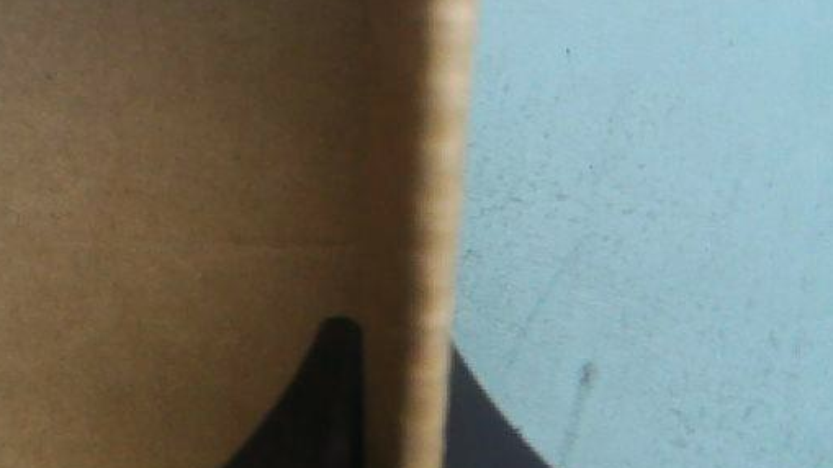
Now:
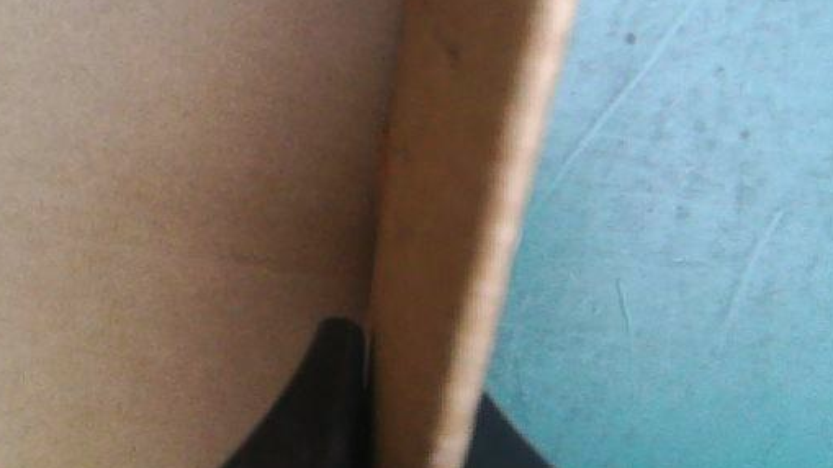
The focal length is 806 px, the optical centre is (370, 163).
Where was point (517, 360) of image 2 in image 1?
hidden
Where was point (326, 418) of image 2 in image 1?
on the gripper
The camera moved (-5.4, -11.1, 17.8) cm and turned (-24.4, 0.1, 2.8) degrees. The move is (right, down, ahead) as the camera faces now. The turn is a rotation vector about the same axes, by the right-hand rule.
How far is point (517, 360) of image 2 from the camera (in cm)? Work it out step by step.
In image 1: hidden, so can't triangulate
Estimated depth ≈ 17.0 cm
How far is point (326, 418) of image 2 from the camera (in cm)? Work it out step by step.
In image 1: it moves with the camera, so can't triangulate
Estimated depth ≈ 8.8 cm
